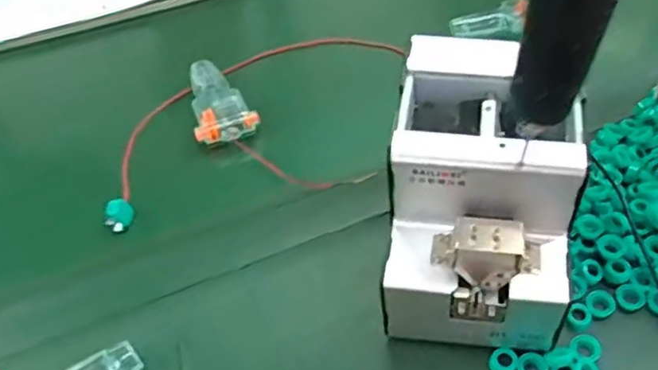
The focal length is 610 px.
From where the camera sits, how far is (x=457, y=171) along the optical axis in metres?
0.380

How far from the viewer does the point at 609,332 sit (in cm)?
43.9

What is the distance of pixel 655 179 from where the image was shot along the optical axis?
0.502m

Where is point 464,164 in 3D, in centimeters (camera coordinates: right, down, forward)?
(8.6, -1.3, 37.7)

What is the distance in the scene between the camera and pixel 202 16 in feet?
3.846

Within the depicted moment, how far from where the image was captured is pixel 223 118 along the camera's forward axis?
638 millimetres

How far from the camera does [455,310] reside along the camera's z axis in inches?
15.85

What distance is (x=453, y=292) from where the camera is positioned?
0.388 metres

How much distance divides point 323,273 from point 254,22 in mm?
779

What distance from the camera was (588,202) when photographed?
0.508 m

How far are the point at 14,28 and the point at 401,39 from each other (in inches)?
25.03

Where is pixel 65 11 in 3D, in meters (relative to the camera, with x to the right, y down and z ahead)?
(-0.333, -0.220, 0.870)

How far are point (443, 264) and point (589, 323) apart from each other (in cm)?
14.1

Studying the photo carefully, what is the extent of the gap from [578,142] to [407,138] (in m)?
0.110

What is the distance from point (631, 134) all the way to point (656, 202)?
0.096 metres

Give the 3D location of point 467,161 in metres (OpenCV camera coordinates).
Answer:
(0.088, -0.014, 0.376)

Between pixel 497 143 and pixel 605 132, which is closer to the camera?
pixel 497 143

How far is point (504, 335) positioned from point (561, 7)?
25.6 cm

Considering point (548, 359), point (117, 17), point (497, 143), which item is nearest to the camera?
point (497, 143)

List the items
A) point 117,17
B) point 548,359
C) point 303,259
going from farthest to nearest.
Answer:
point 117,17
point 303,259
point 548,359

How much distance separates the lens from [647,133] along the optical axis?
0.540 m

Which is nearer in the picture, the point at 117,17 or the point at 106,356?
the point at 106,356
